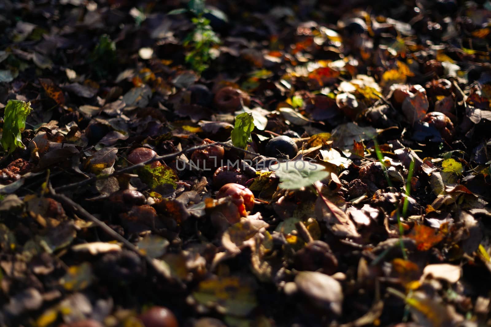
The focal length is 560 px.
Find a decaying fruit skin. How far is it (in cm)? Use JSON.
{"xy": [316, 258], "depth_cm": 57.9}
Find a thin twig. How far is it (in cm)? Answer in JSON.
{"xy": [146, 162], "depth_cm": 64.9}
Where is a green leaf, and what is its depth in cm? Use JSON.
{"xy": [299, 174], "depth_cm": 62.3}
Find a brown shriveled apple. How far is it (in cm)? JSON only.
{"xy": [238, 197], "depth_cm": 65.6}
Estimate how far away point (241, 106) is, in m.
0.86
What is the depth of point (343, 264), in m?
0.60
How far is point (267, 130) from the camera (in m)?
0.82
